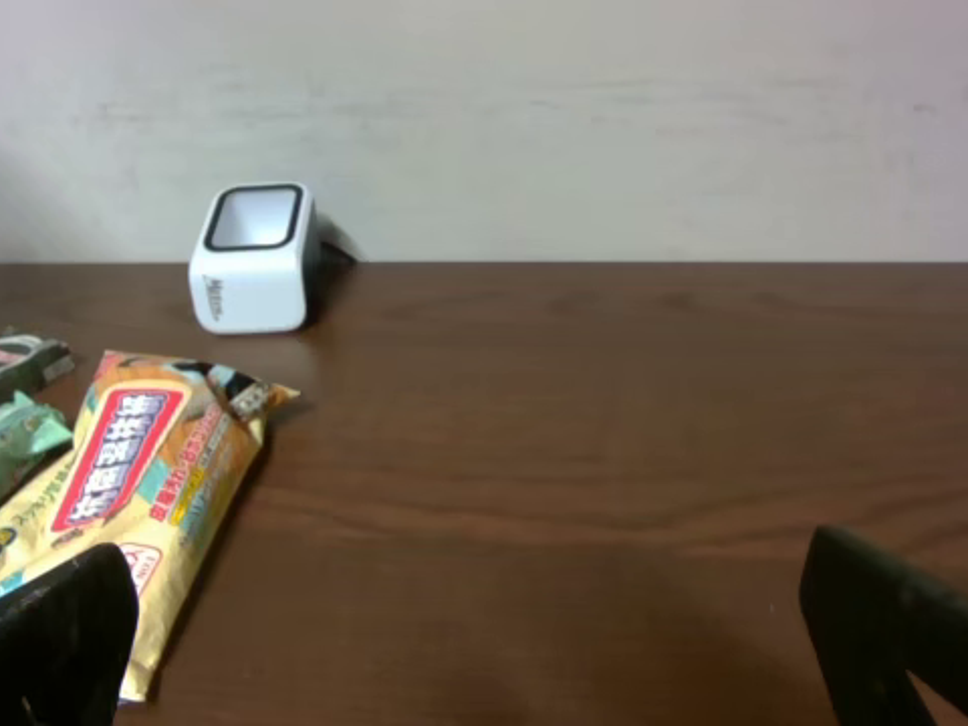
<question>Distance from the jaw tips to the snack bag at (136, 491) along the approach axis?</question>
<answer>17.7 centimetres</answer>
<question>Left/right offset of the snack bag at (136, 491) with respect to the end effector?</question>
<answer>Left: 14.9 centimetres</answer>
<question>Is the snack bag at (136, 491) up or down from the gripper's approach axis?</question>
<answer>Down</answer>
